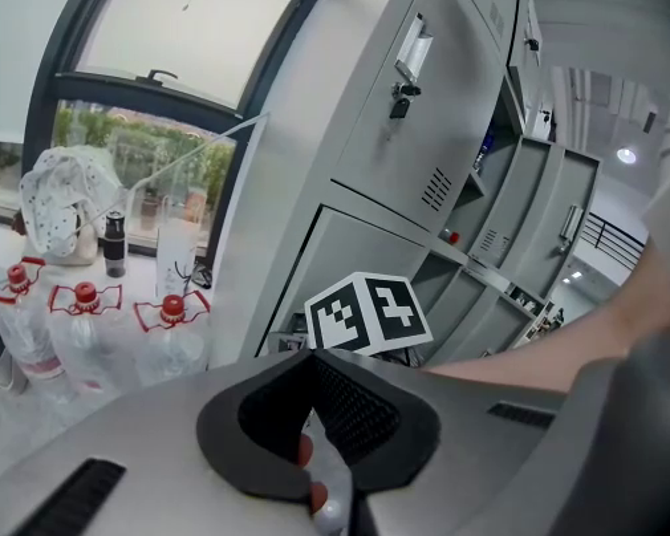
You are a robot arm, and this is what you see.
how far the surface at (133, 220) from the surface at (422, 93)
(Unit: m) 1.093 m
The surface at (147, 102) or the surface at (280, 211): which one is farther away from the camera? the surface at (147, 102)
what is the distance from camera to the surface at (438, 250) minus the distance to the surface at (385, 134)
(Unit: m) 0.213 m
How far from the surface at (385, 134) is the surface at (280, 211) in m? 0.167 m
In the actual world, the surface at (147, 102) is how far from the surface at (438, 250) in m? 1.079 m
